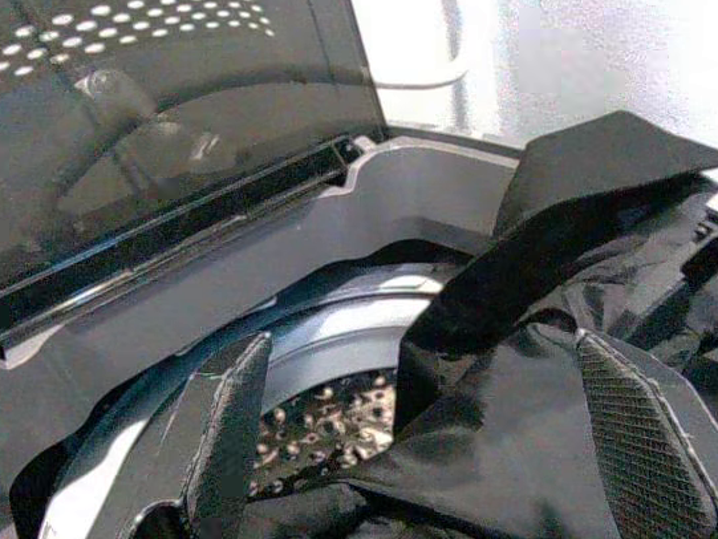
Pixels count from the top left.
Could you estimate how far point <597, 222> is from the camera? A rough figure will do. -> It's roughly 0.28 m from the lens.
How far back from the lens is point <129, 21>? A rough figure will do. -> The camera is 0.36 m from point <129, 21>.
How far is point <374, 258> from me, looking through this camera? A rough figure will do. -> Maybe 0.52 m.
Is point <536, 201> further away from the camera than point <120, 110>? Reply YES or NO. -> NO
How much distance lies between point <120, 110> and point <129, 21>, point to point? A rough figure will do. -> That's roughly 0.06 m.
